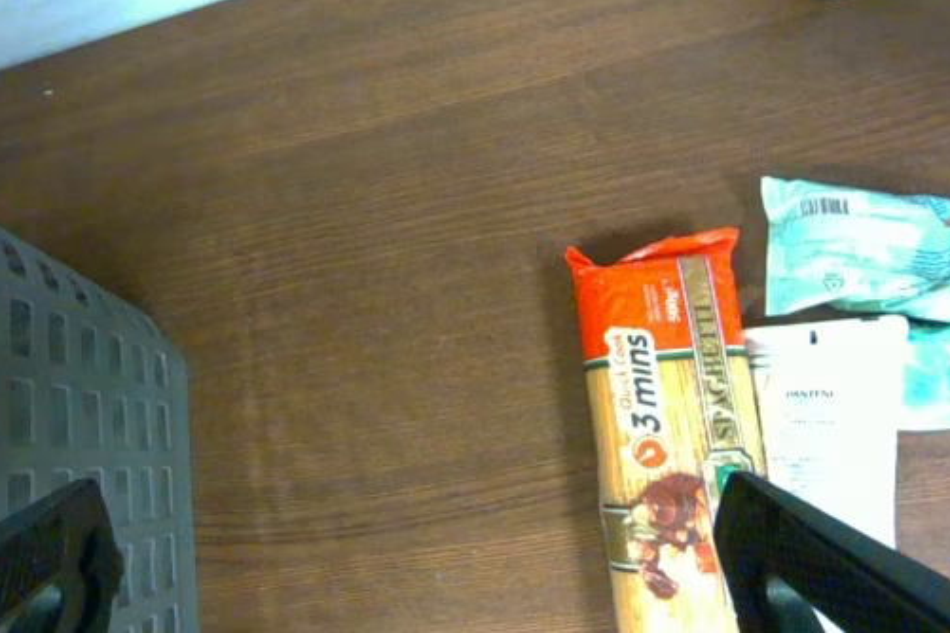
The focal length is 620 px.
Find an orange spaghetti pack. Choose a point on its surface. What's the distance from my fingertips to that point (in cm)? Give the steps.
Where the fingertips would meet: at (410, 511), depth ≈ 9.5 cm
Orange spaghetti pack: at (666, 427), depth ≈ 31.5 cm
Forward = object depth - fingertip depth = 31.5 - 9.5 = 22.0 cm
Right of the fingertips ≈ 12.9 cm
Down from the fingertips ≈ 3.5 cm
Distance = √(forward² + right² + down²) = √(22.0² + 12.9² + 3.5²) = 25.7 cm
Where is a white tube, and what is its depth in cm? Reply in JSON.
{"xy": [833, 427], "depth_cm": 29.4}
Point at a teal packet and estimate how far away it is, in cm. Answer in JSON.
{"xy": [890, 251], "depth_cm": 31.8}
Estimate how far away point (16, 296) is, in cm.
24.9
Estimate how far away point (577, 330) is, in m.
0.37
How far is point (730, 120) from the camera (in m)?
0.39
